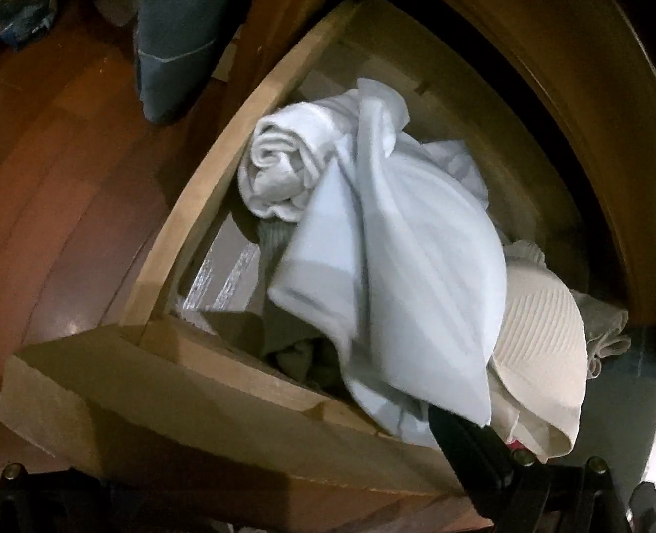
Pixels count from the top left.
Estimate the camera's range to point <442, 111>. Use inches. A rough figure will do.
about 10 inches
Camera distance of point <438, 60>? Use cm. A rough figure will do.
about 21 centimetres
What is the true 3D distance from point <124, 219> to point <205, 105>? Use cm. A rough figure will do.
about 24 centimetres
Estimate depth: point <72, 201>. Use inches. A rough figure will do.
about 13 inches
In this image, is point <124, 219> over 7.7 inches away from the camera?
yep
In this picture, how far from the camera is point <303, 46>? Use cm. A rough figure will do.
about 13 centimetres
